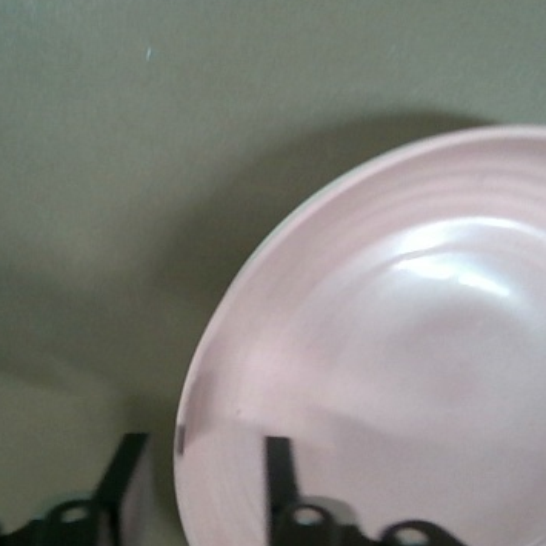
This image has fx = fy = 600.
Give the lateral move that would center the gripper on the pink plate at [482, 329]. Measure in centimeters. Right 9.2 cm.
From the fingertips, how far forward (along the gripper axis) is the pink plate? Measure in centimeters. 4.3 cm.
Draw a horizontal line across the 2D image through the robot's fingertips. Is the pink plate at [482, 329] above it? Yes.
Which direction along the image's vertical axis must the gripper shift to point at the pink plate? Up.
